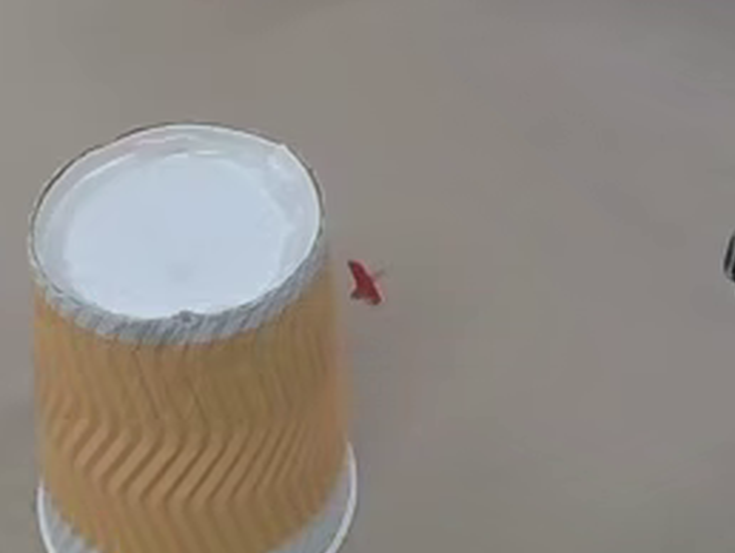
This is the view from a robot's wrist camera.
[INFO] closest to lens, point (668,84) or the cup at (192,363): the cup at (192,363)
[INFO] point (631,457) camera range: 10.1 in
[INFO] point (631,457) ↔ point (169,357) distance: 4.8 in
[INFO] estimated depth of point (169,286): 7.1 in
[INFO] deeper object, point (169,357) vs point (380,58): point (380,58)
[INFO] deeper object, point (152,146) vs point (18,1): point (18,1)
